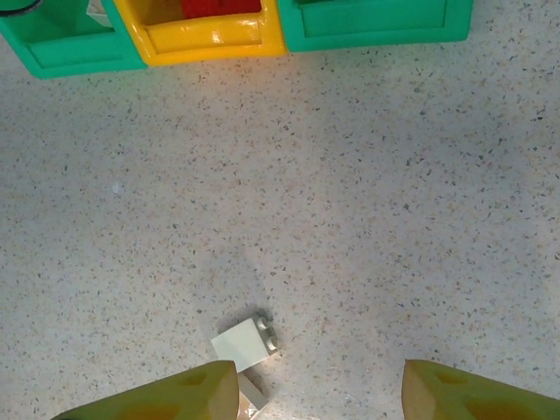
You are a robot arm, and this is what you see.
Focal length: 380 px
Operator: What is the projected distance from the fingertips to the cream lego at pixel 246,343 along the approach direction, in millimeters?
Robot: About 147 mm along the axis.
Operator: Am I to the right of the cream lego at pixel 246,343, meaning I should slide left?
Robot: yes
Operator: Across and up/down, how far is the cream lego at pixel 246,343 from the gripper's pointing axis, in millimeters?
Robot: Move the gripper 51 mm left and 120 mm down.
